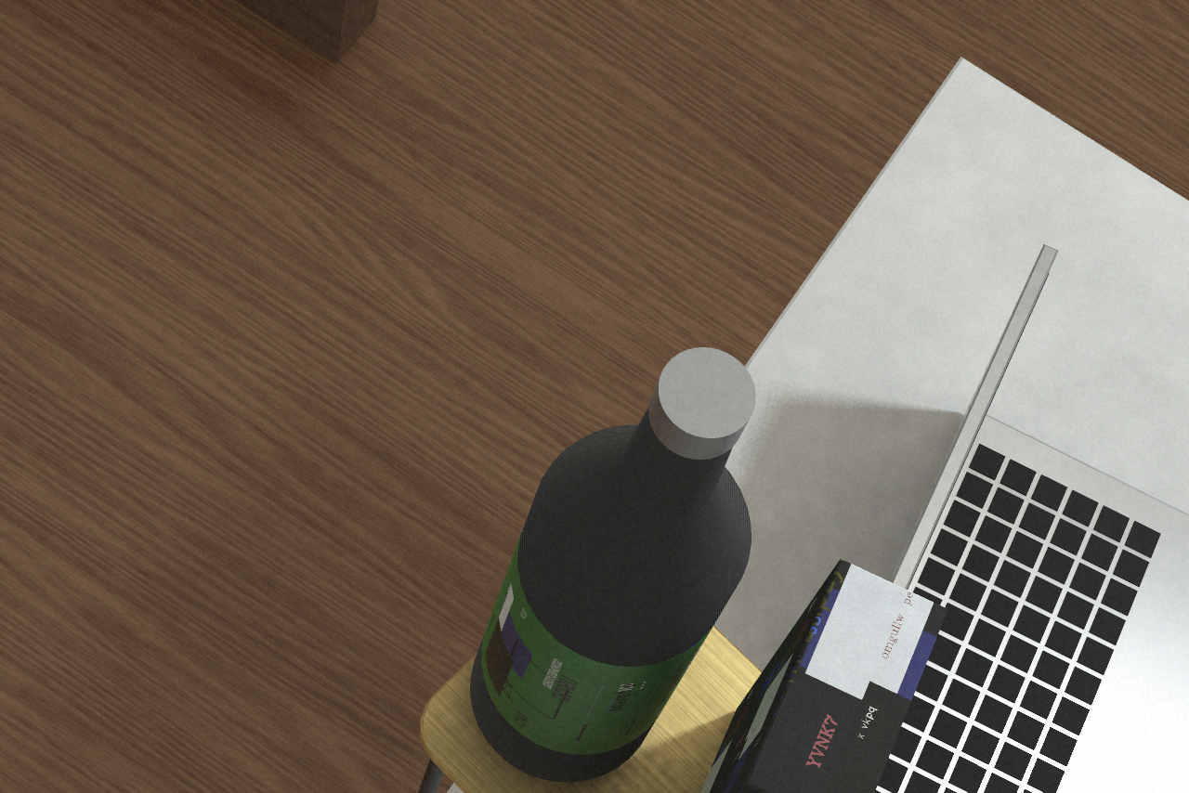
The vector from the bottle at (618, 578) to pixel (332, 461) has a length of 1.6 m.
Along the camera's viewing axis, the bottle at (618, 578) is 0.9 m out.
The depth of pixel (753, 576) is 1.4 m.
